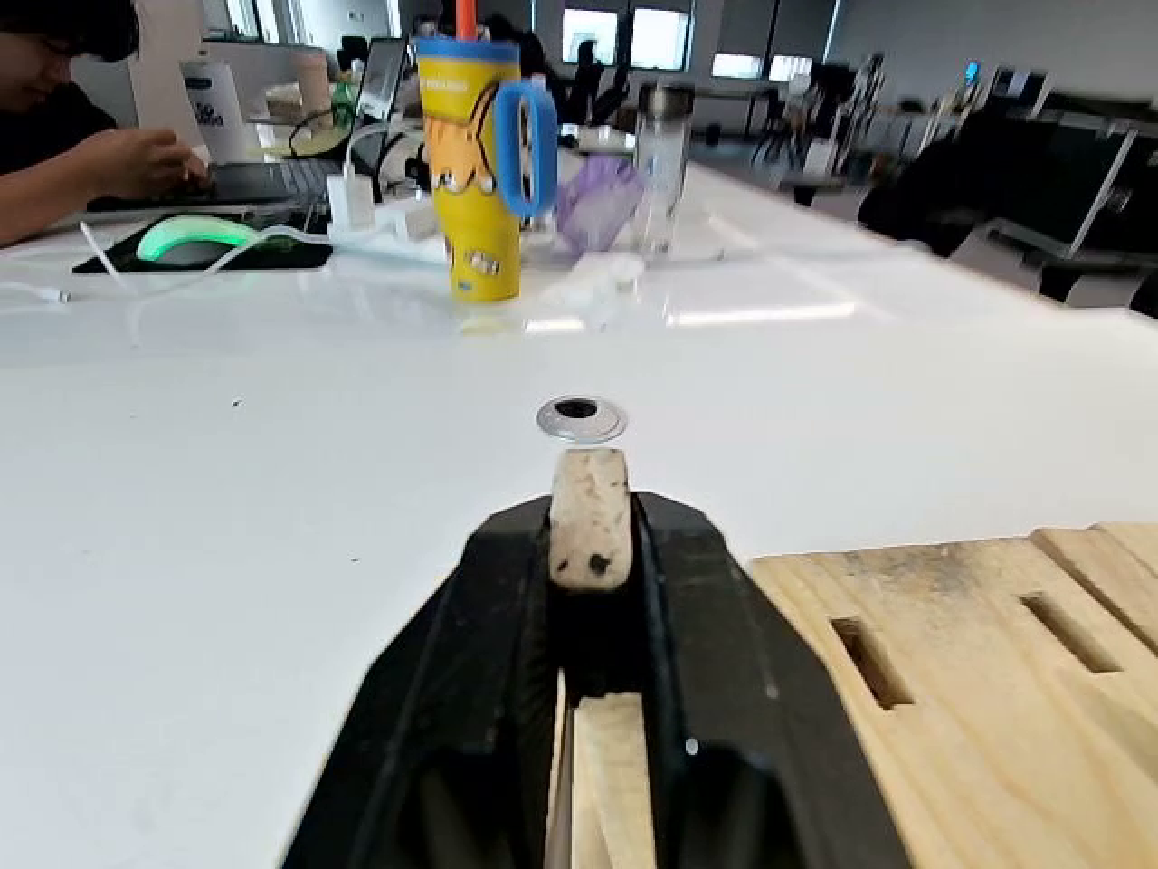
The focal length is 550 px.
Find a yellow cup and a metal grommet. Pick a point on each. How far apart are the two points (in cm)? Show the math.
Yellow cup: pixel (473, 89), depth: about 38.0 cm
Metal grommet: pixel (572, 417), depth: about 32.5 cm
Gap in the image plane: about 24.3 cm
Depth gap = 38.0 - 32.5 = 5.5 cm
Total distance = sqrt(gap in the image plane^2 + depth gap^2) = sqrt(24.3^2 + 5.5^2) = 24.9 cm
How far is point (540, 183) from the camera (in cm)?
41.9
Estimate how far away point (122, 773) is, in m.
0.163
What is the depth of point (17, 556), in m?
0.227
